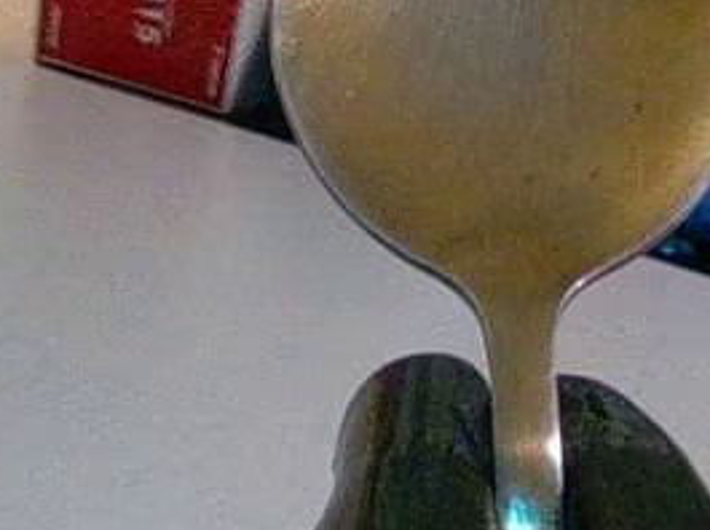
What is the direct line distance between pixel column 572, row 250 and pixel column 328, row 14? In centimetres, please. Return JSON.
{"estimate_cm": 3.5}
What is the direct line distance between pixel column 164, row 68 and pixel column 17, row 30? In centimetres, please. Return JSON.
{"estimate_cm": 10.6}
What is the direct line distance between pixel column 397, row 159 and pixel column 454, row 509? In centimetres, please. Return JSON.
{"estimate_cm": 4.8}
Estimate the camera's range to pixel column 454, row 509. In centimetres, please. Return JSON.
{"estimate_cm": 7.0}
